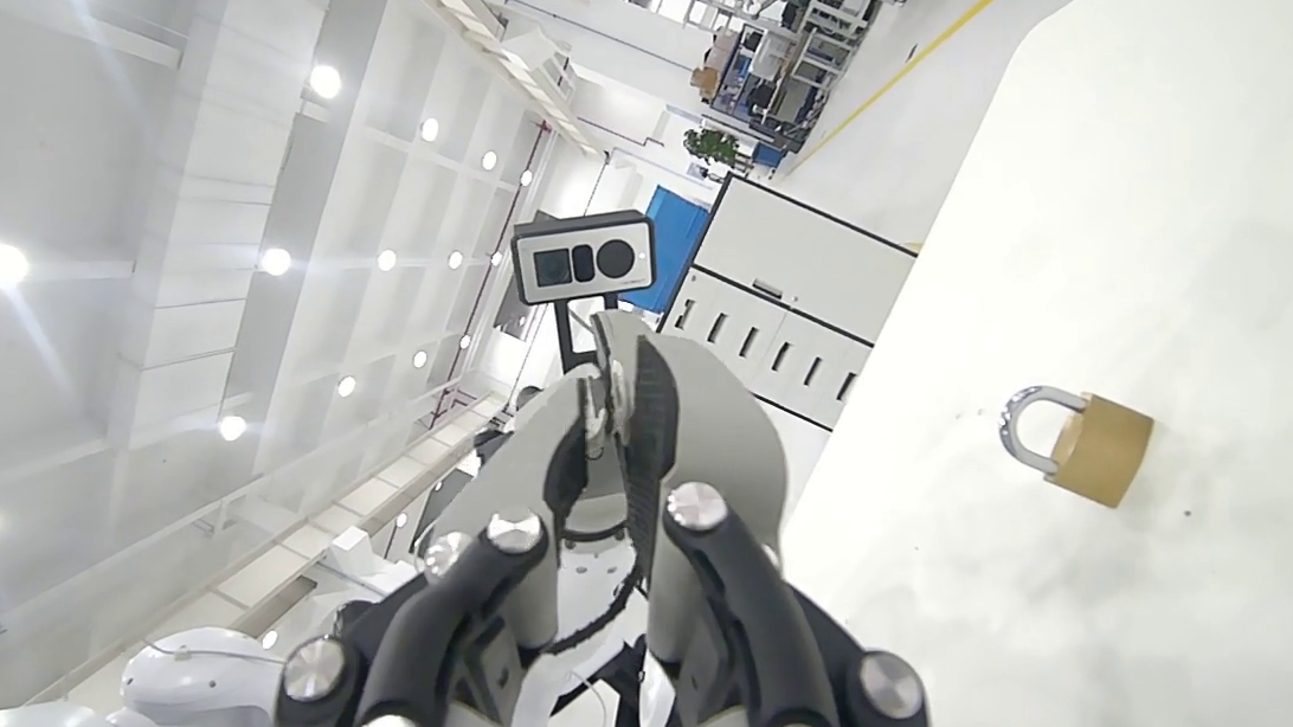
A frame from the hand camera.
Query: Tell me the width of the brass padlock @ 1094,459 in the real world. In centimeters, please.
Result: 6.0 cm
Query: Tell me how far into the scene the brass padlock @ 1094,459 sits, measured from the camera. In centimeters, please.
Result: 24.3 cm
